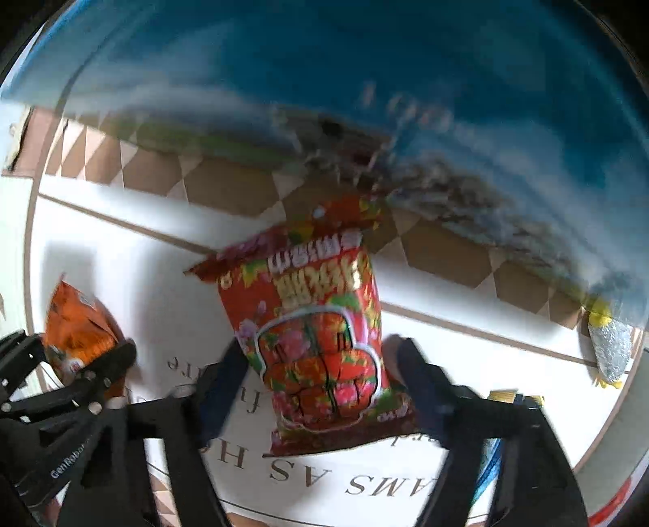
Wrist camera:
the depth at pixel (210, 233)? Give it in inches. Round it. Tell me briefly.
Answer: From the viewpoint of this photo, pixel (210, 233) is 4 inches away.
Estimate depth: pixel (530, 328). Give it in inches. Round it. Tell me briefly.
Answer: The camera sees pixel (530, 328) at a depth of 4 inches.
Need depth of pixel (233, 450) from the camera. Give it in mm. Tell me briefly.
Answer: Pixel (233, 450) is at a depth of 108 millimeters.
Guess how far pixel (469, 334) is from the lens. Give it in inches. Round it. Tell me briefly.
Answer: In camera coordinates, pixel (469, 334) has a depth of 4 inches.
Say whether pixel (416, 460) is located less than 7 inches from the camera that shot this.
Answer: yep
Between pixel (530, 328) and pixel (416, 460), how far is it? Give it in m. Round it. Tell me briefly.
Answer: Taking depth into account, pixel (416, 460) and pixel (530, 328) are 0.10 meters apart.
